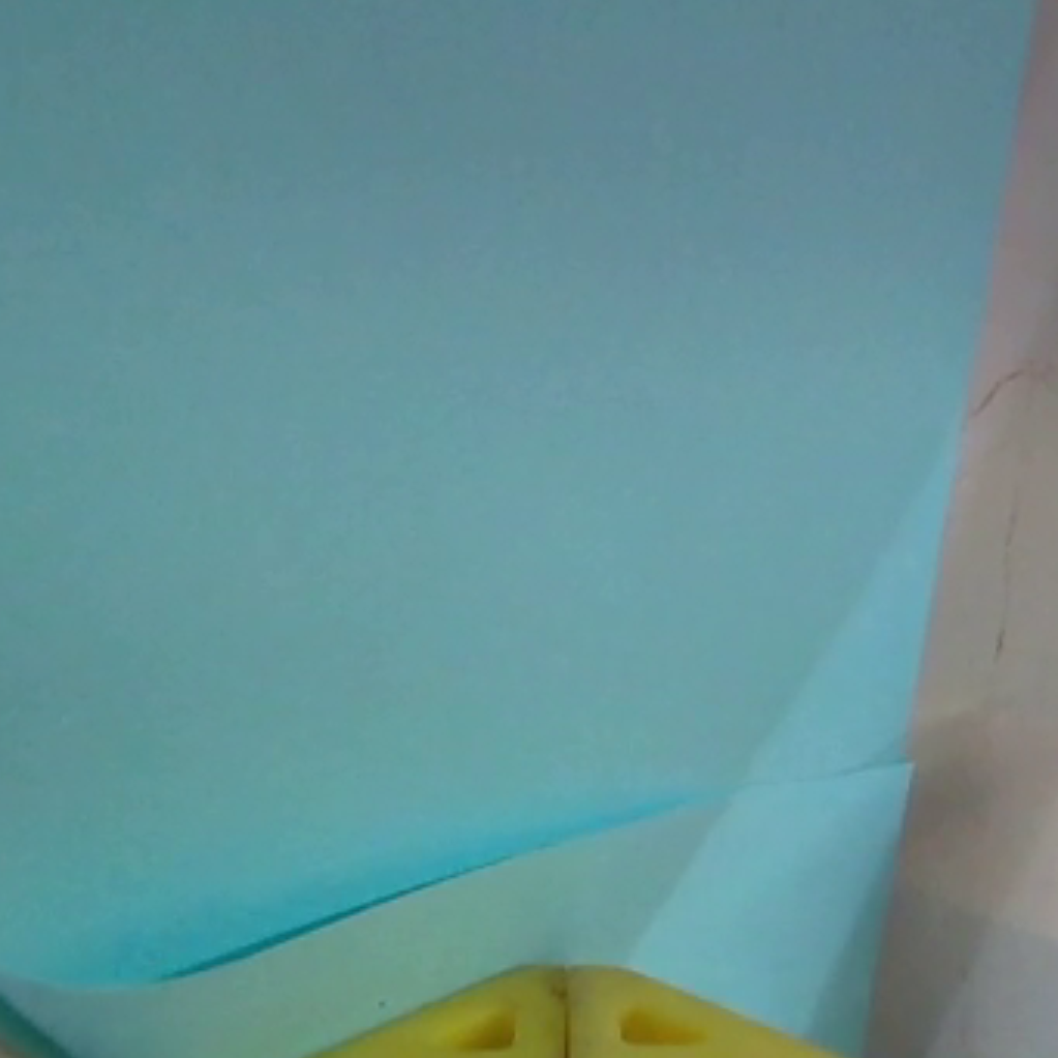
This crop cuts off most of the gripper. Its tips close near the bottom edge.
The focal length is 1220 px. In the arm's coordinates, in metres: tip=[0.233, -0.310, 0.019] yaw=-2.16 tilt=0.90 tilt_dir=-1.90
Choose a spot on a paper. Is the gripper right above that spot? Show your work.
Paper: pixel (432, 255)
Spot straight below the gripper: (522, 1010)
Error right in the picture ≈ -0.009 m
Error up in the picture ≈ 0.058 m
Picture right, in the arm's axes = (cos(yaw), sin(yaw)) = (cos(-2.16), sin(-2.16)) = (-0.556, -0.831)
Picture up, in the arm's axes = (-sin(yaw), cos(yaw)) = (0.831, -0.556)
Move = error right × picture right + error up × picture up = -0.009 × (-0.556, -0.831) + 0.058 × (0.831, -0.556) = (0.053, -0.025) m
Goal = tip + move = (0.233, -0.310) + (0.053, -0.025) = (0.286, -0.335) m
Distance to move = √(0.053² + (-0.025)²) = 0.059 m
Lined up (within 0.02 m)? 0.059 ≥ 0.02, so no
